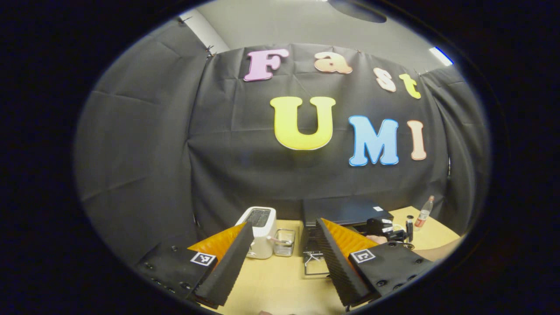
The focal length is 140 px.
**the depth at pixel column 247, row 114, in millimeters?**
707 millimeters

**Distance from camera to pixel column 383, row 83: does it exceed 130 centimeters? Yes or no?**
No

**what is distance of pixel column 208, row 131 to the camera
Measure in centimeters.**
71.6 centimeters

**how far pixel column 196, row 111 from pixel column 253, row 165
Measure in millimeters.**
517 millimeters

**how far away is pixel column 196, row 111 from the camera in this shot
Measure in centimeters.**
68.3 centimeters

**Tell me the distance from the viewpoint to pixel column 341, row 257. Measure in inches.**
2.6 inches

